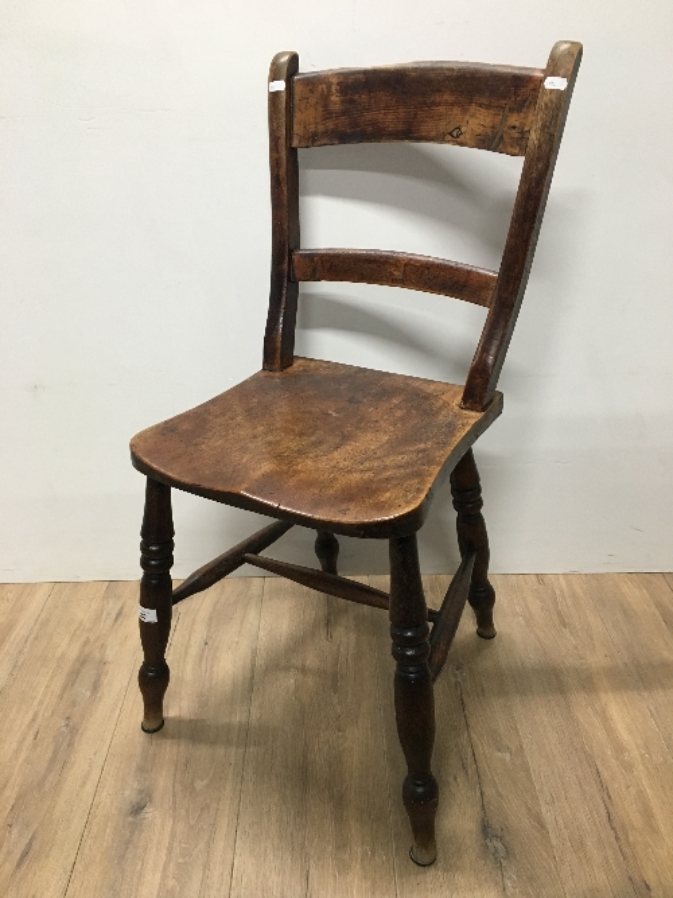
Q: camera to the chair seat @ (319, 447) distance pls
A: 1.34 metres or so.
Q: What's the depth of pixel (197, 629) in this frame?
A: Looks like 1.75 metres.
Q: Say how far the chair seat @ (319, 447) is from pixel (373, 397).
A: About 0.14 metres.
